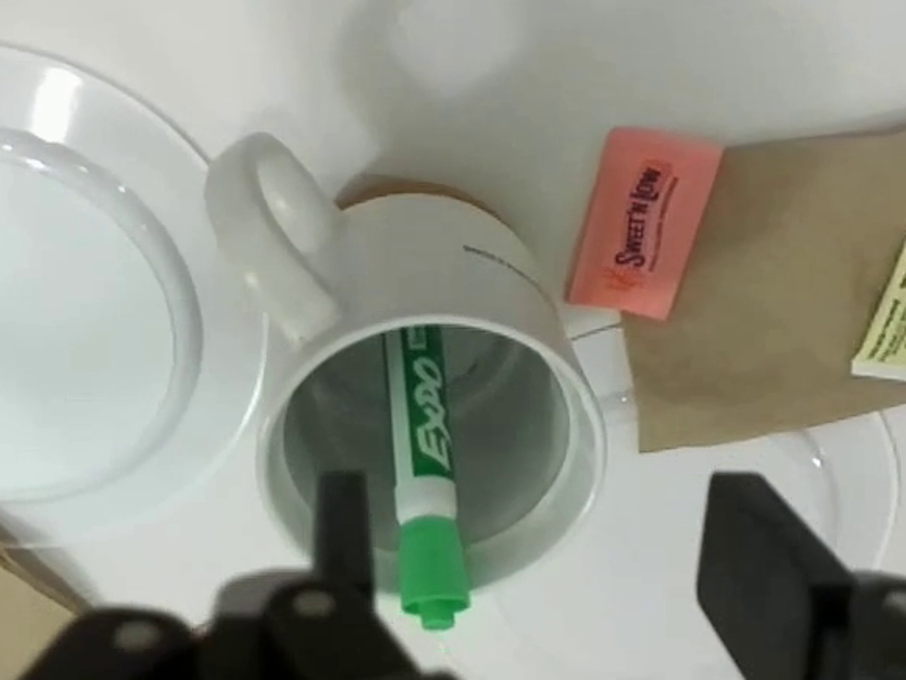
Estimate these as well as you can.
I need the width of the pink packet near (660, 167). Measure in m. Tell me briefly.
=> Probably around 0.037 m.
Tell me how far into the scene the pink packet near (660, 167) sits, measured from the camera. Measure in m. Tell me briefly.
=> Around 0.364 m.
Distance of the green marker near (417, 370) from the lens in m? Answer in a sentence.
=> It's about 0.328 m away.
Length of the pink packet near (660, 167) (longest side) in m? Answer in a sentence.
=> I make the pink packet near (660, 167) about 0.059 m.
